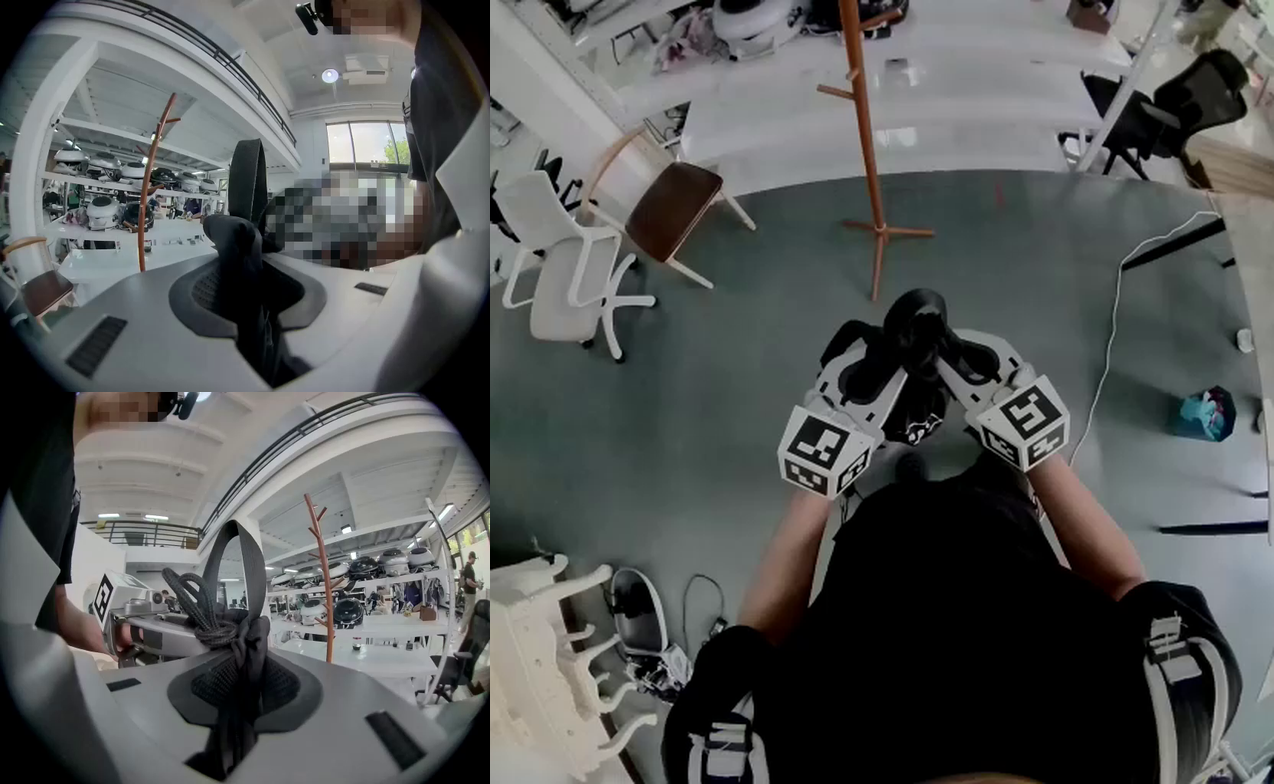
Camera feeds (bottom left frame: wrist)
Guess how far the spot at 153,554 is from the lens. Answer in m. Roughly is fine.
The camera is 2.96 meters from the spot at 153,554.

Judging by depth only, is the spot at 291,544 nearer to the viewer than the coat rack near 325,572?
No.

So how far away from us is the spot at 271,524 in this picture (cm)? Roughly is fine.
Around 242 centimeters.

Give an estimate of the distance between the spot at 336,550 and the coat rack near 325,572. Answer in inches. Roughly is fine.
Just about 41 inches.

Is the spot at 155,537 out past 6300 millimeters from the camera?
No.

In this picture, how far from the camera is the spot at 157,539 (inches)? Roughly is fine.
120 inches from the camera.

